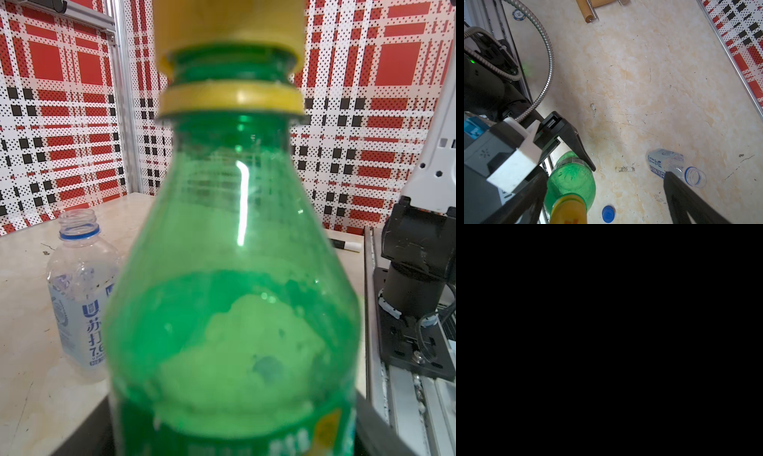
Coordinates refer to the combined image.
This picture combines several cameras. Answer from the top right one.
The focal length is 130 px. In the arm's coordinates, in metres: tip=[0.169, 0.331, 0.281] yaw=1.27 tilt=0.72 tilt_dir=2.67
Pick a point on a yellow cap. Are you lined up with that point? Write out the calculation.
Yellow cap: pixel (568, 211)
Going straight down, the gripper lands at: (591, 154)
Error right in the image ~ -0.027 m
Error up in the image ~ -0.020 m
Image right, in the arm's axes = (cos(yaw), sin(yaw)) = (cos(1.27), sin(1.27)) = (0.296, 0.955)
Image up, in the arm's axes = (-sin(yaw), cos(yaw)) = (-0.955, 0.296)
Move = error right * image right + error up * image up = -0.027 * (0.296, 0.955) + (-0.020) * (-0.955, 0.296) = (0.011, -0.032) m
Target = tip + move = (0.169, 0.331) + (0.011, -0.032) = (0.180, 0.299) m
Distance to move = sqrt(0.011**2 + (-0.032)**2) = 0.034 m
Lined up (within 0.02 m)? 0.034 >= 0.02, so no
